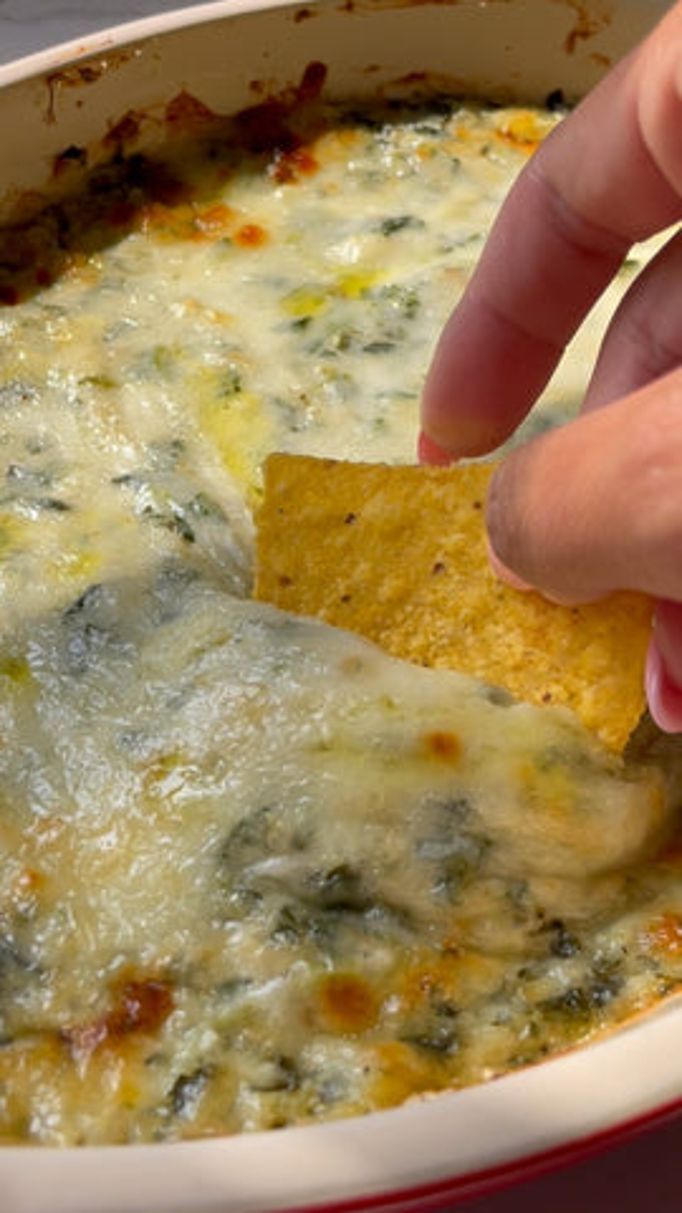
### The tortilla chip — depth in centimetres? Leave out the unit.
30.2

